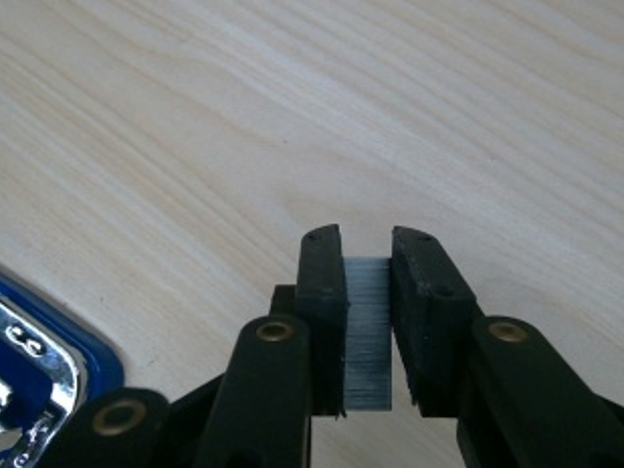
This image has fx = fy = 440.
Of the spot at (483,418) and the spot at (83,309), which one is farther from the camera?
(A) the spot at (83,309)
(B) the spot at (483,418)
A
Does the spot at (485,438) lie beyond 50 mm of the camera?
(A) Yes
(B) No
A
how about the spot at (394,402), is it farther than 65 mm from the camera
(A) No
(B) Yes
B
Say the depth of the spot at (285,257).
(A) 334 mm
(B) 74 mm
(C) 157 mm
(D) 35 mm
C
Distance of the spot at (602,75) from the lens?
(A) 162 mm
(B) 266 mm
A
